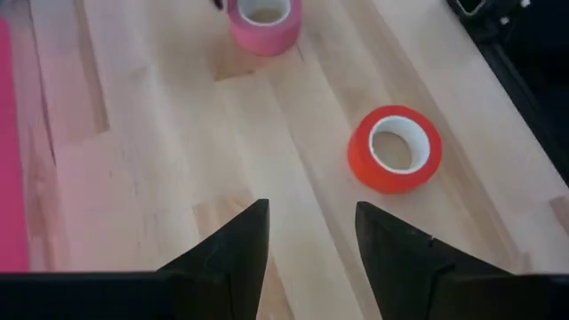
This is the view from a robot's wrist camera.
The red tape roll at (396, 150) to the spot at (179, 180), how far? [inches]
Looks like 6.6 in.
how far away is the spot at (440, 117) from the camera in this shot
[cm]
Maybe 23.5 cm.
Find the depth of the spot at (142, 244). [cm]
I'd say 20.0 cm.
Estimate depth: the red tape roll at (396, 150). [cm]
Around 22.5 cm.
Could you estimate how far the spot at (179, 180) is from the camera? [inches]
The depth is 8.4 in.
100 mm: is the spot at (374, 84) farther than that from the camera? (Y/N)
Y
